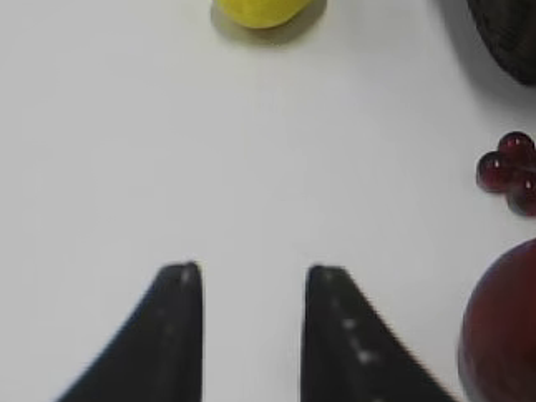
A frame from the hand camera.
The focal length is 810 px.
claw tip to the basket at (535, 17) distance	30 centimetres
